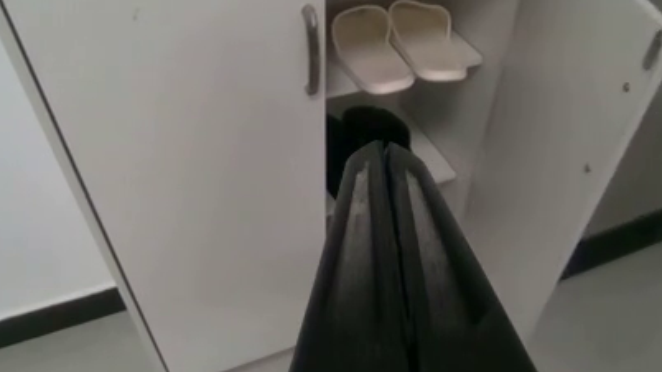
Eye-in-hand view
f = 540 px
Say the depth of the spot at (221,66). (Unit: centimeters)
50.8
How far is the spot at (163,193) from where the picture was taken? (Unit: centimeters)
58.0
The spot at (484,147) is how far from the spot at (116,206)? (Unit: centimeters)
53.2
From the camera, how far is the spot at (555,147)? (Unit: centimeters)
67.4
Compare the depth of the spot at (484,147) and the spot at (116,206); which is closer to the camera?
spot at (116,206)
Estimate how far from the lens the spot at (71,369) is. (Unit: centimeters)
105.6
